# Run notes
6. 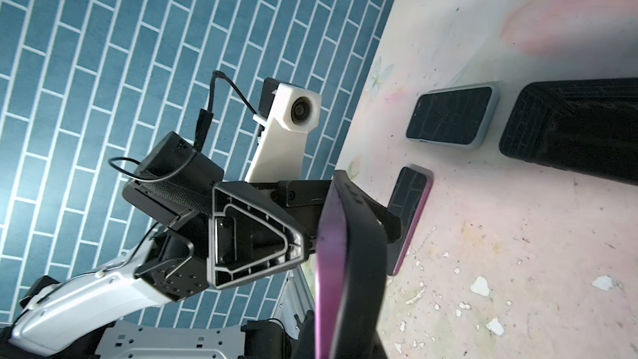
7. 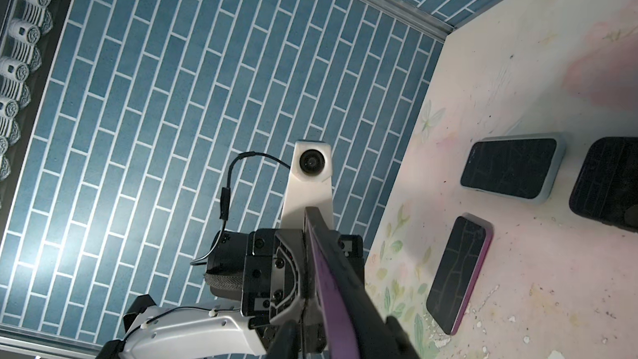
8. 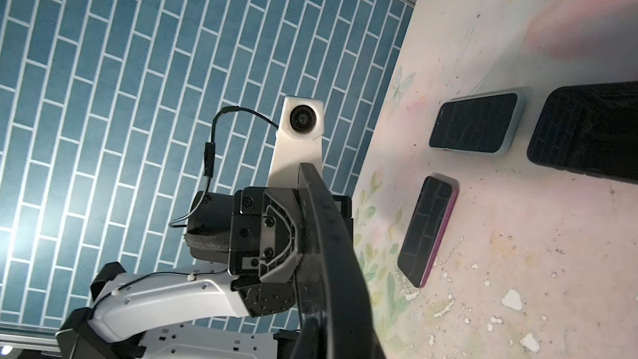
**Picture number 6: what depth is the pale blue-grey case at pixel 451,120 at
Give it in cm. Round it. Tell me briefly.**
Maybe 37 cm.

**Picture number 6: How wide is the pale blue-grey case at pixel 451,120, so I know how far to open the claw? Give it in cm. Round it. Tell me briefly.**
Looks like 8 cm.

